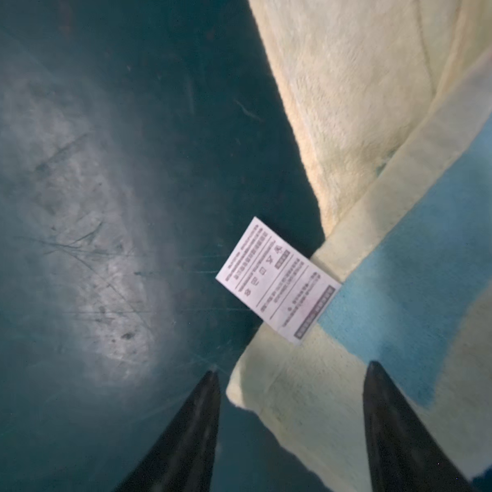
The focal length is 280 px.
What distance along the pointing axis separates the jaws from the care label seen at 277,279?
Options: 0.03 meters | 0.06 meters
0.03 meters
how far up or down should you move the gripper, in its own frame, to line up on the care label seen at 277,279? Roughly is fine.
Up 0.02 meters.
